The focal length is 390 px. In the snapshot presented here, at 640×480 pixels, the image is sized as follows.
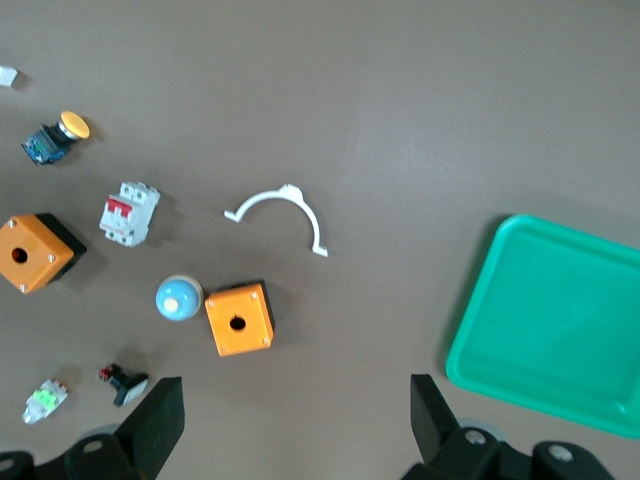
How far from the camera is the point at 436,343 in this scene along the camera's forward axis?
577 millimetres

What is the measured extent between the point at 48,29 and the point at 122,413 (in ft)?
1.845

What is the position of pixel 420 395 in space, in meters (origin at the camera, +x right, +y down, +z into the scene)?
(0.033, 0.053, 0.132)

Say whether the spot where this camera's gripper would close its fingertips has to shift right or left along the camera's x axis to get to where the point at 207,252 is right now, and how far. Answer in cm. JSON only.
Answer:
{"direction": "left", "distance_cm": 15.5}

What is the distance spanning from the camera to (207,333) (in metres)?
0.579

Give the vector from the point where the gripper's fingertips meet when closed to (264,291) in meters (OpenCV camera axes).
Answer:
(-0.072, 0.012, 0.391)

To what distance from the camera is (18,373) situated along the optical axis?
1.948 feet

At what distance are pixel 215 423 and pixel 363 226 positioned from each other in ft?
1.264

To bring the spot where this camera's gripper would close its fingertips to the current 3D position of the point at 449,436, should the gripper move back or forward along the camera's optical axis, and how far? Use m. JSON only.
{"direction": "back", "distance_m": 0.055}

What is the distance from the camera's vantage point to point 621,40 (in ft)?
1.648

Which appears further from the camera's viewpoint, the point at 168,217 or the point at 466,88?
the point at 168,217

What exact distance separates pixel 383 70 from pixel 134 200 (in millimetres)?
370

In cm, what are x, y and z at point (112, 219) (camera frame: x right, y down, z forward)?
(-26.4, -2.8, 48.4)

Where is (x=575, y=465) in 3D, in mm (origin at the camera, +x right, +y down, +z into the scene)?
(59, 53, 90)

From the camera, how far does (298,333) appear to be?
1.895 feet

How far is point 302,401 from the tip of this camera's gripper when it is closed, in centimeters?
47.2

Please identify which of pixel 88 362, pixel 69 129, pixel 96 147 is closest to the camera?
pixel 69 129

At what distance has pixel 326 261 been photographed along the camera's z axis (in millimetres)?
558

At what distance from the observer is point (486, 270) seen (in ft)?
1.736

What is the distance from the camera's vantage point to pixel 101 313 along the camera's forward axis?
0.576 meters

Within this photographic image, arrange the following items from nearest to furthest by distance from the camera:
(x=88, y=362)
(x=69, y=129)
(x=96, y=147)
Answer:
(x=69, y=129), (x=96, y=147), (x=88, y=362)

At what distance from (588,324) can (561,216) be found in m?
0.170

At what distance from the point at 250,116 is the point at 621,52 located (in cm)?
49.7

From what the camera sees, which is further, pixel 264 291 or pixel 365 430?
pixel 365 430

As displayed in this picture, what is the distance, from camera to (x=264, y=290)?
1.820ft

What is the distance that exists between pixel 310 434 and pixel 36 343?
444 millimetres

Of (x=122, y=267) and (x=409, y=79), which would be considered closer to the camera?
(x=409, y=79)
